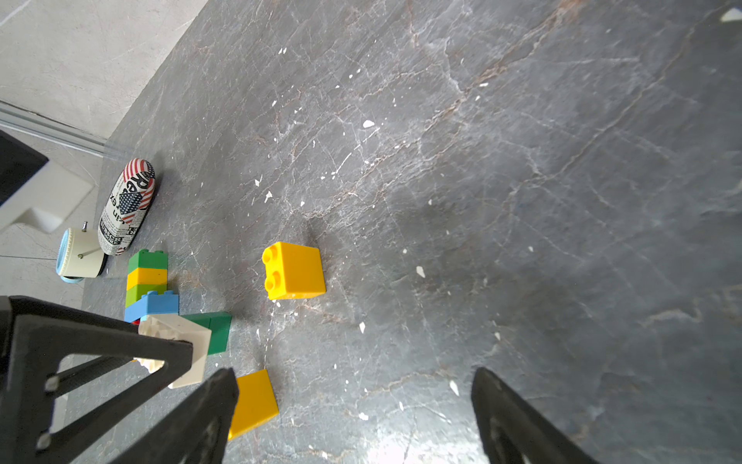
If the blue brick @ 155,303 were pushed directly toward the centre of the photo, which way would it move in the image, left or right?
right
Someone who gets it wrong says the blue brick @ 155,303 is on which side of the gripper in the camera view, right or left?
right
